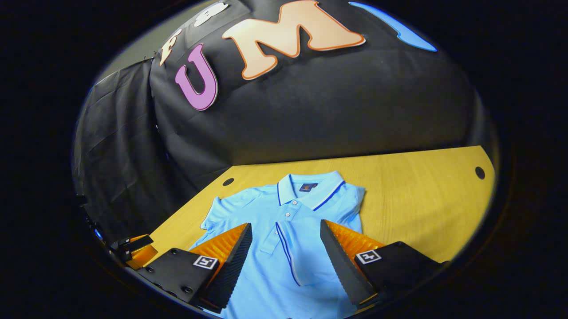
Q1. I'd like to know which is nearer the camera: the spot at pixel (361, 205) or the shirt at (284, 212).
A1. the spot at pixel (361, 205)

